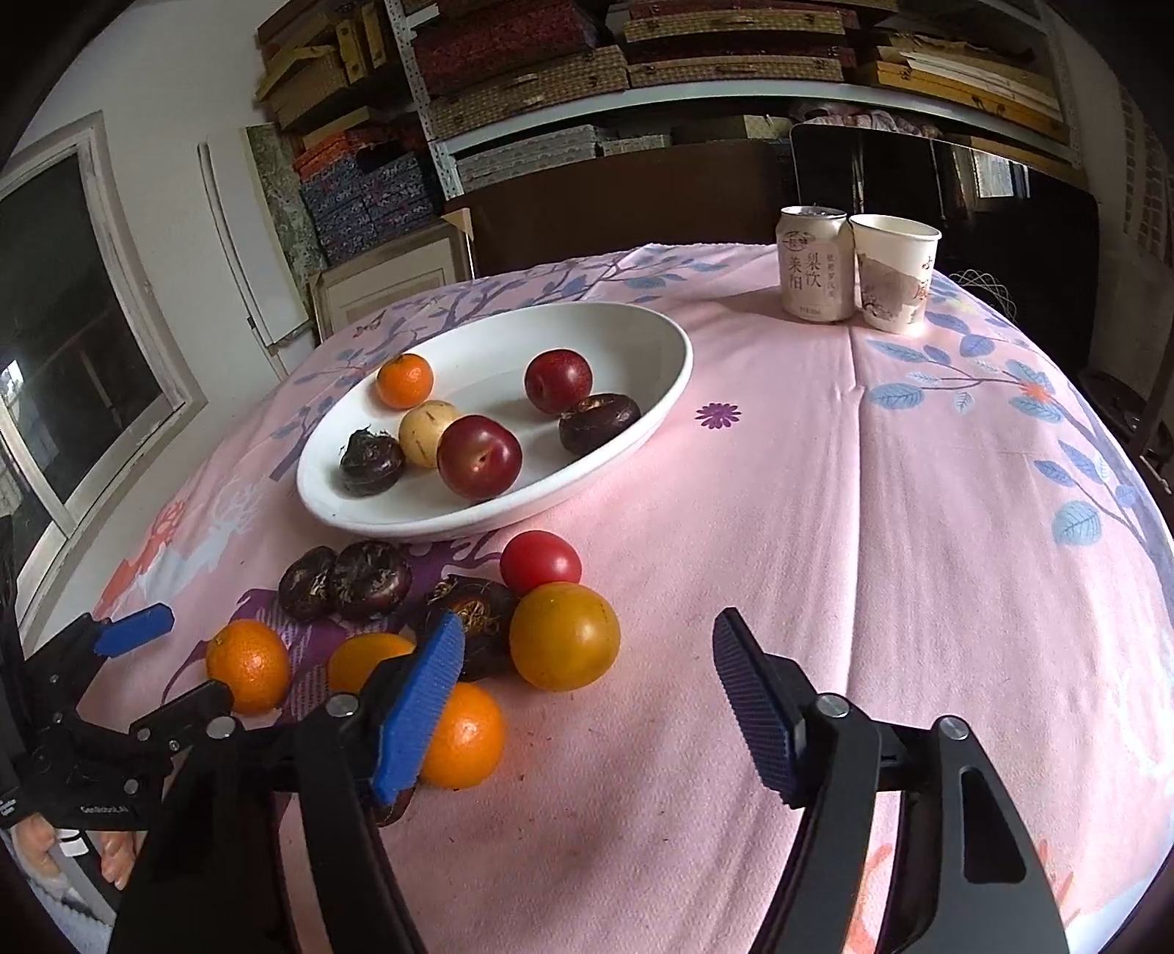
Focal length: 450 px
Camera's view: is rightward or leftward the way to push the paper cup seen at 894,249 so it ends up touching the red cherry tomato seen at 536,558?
leftward
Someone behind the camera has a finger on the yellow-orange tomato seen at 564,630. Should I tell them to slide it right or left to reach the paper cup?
right
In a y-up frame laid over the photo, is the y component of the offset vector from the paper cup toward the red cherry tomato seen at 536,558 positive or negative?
negative
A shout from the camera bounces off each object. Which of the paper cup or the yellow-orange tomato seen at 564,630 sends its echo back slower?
the paper cup
